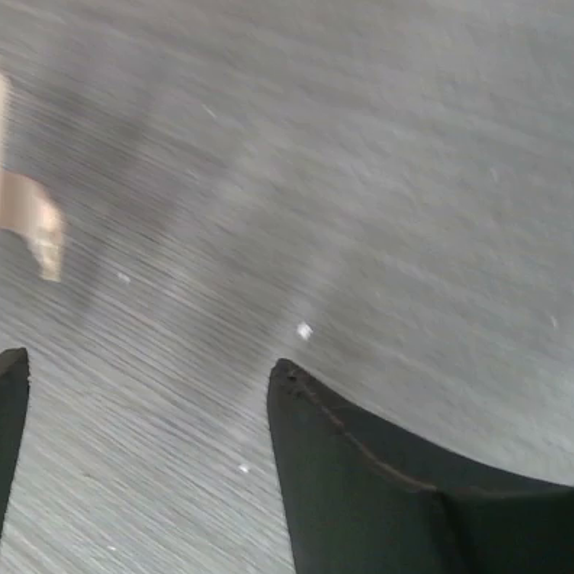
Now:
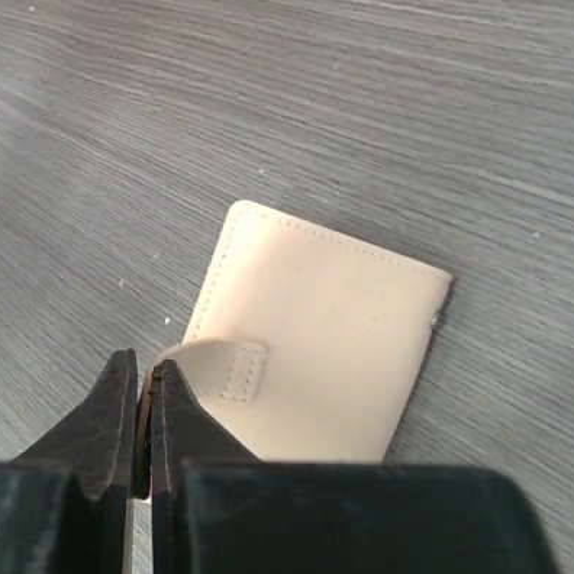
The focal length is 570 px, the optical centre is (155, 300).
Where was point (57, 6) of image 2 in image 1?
out of view
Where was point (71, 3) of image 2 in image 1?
out of view
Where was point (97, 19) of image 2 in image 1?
out of view
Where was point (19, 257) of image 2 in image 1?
out of view
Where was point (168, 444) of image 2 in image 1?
on the gripper
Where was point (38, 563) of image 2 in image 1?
on the gripper
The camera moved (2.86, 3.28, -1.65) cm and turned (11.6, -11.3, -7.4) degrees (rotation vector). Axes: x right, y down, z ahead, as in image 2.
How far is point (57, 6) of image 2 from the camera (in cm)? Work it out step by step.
In image 1: out of view, so can't triangulate
Estimated depth ≈ 35.0 cm
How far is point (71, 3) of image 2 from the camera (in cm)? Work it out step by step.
In image 1: out of view, so can't triangulate
Estimated depth ≈ 34.2 cm
